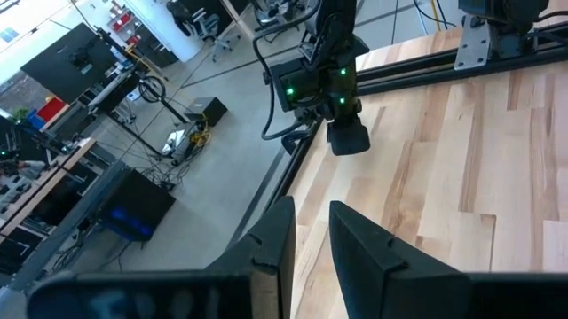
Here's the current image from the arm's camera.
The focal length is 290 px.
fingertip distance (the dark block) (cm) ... 38.0
